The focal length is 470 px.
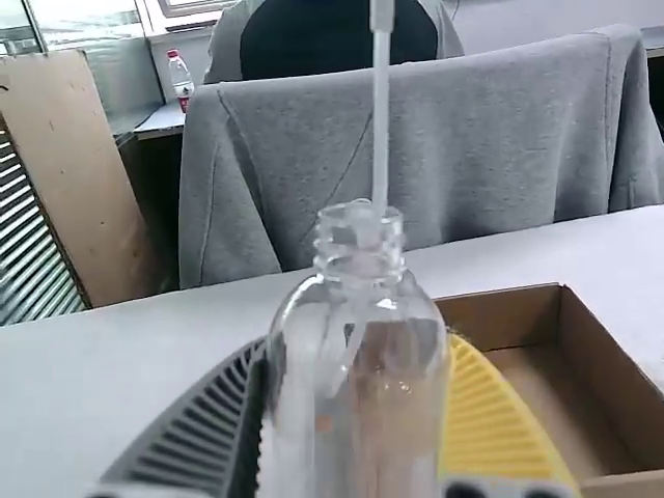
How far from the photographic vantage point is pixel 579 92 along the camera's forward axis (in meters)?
0.465

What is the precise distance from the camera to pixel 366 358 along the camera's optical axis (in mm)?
99

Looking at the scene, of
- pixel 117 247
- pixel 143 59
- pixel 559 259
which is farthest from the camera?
pixel 143 59

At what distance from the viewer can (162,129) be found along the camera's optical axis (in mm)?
1534

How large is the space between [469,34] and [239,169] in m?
1.958

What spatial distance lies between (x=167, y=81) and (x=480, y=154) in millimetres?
1878

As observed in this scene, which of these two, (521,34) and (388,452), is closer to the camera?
(388,452)

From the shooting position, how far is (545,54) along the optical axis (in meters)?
0.447

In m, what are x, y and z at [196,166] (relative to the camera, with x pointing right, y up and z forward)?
(-0.138, 0.086, 0.476)

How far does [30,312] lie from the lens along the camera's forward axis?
2.805ft

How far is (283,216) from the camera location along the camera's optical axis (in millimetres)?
508

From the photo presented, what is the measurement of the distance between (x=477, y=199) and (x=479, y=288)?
0.403 ft

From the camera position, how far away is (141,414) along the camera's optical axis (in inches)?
13.57

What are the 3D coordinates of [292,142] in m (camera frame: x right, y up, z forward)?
(-0.041, 0.109, 0.469)

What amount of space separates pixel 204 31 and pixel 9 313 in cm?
159.4

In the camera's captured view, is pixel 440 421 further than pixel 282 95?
No

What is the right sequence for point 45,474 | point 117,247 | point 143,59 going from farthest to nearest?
point 143,59 → point 117,247 → point 45,474

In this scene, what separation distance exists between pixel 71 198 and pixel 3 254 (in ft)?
0.848

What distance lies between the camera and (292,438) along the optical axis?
0.108 m

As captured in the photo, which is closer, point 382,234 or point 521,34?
point 382,234

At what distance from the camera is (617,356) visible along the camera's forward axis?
0.271 meters

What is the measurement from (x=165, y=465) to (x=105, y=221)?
4.089ft

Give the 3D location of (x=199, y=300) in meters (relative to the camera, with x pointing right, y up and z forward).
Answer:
(-0.134, -0.049, 0.474)
